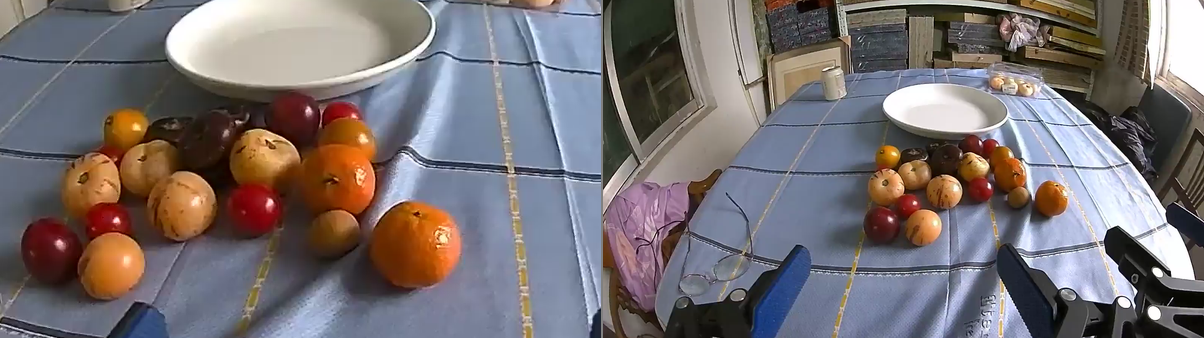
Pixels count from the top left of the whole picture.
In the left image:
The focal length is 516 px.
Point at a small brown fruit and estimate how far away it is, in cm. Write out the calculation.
Position in the image: (333, 233)
Endpoints: (308, 242), (360, 226)
Apparent span = sqrt((360 - 308)**2 + (242 - 226)**2) = 54 px
Actual span ~ 3.1 cm
Depth = focal length * actual span / apparent span = 516 * 3.1 / 54 = 29.6 cm
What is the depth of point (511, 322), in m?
0.260
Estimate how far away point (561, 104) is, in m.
0.433
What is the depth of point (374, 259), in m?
0.274
